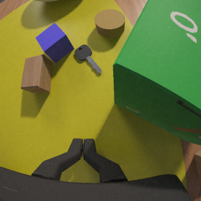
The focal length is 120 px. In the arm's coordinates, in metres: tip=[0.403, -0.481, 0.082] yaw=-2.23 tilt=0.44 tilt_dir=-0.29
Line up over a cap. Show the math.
Cap: pixel (110, 23)
Where the gripper would land: (85, 141)
Offset right in the image ≈ 0.032 m
Offset up in the image ≈ 0.131 m
Image right, in the arm's axes = (cos(yaw), sin(yaw)) = (cos(-2.23), sin(-2.23)) = (-0.612, -0.790)
Image up, in the arm's axes = (-sin(yaw), cos(yaw)) = (0.790, -0.612)
Move = offset right * image right + offset up * image up = 0.032 * (-0.612, -0.790) + 0.131 * (0.790, -0.612) = (0.084, -0.105) m
New position = tip + move = (0.403, -0.481) + (0.084, -0.105) = (0.487, -0.586) m
Length of the move = sqrt(0.084^2 + (-0.105)^2) = 0.134 m
Already lined up (within 0.02 m)? 0.134 >= 0.02, so no
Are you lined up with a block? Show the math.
Block: pixel (37, 74)
Where the gripper would land: (85, 141)
Offset right in the image ≈ -0.046 m
Offset up in the image ≈ 0.068 m
Image right, in the arm's axes = (cos(yaw), sin(yaw)) = (cos(-2.23), sin(-2.23)) = (-0.612, -0.790)
Image up, in the arm's axes = (-sin(yaw), cos(yaw)) = (0.790, -0.612)
Move = offset right * image right + offset up * image up = -0.046 * (-0.612, -0.790) + 0.068 * (0.790, -0.612) = (0.082, -0.005) m
New position = tip + move = (0.403, -0.481) + (0.082, -0.005) = (0.485, -0.486) m
Length of the move = sqrt(0.082^2 + (-0.005)^2) = 0.082 m
Lined up (within 0.02 m)? 0.082 >= 0.02, so no
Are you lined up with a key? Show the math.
Key: pixel (86, 56)
Where the gripper would land: (85, 141)
Offset right in the image ≈ 0.001 m
Offset up in the image ≈ 0.096 m
Image right, in the arm's axes = (cos(yaw), sin(yaw)) = (cos(-2.23), sin(-2.23)) = (-0.612, -0.790)
Image up, in the arm's axes = (-sin(yaw), cos(yaw)) = (0.790, -0.612)
Move = offset right * image right + offset up * image up = 0.001 * (-0.612, -0.790) + 0.096 * (0.790, -0.612) = (0.075, -0.060) m
New position = tip + move = (0.403, -0.481) + (0.075, -0.060) = (0.478, -0.541) m
Length of the move = sqrt(0.075^2 + (-0.060)^2) = 0.096 m
Lined up (within 0.02 m)? 0.096 >= 0.02, so no
